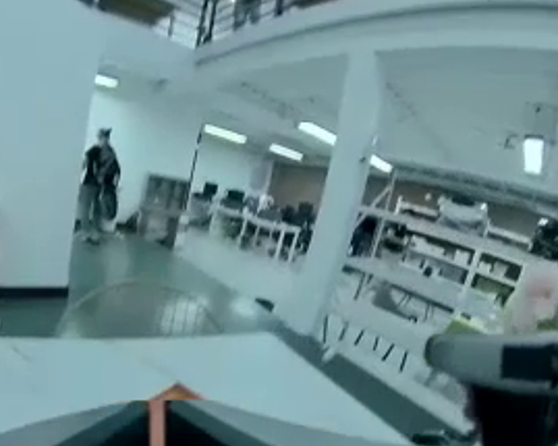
Please tell me the depth of pixel x=272, y=357 as seen from the camera. 2.3 feet or so.
Looking at this photo, what's the depth of pixel x=303, y=330? I'd estimate 9.3 feet.
What is the depth value of pixel x=59, y=191? Approximately 5.8 feet.
camera to pixel x=322, y=347 distance pls It's roughly 9.1 feet from the lens.
Would you say pixel x=23, y=92 sits under 9 feet away from the camera? Return a boolean. True
Let me check the distance from pixel x=59, y=191 to pixel x=303, y=330. Straight line: 7.6 feet.
Say the depth of pixel x=63, y=301. Roughly 6.1 feet from the viewpoint.
Looking at this photo, what's the depth of pixel x=63, y=90? It's 5.4 feet away.
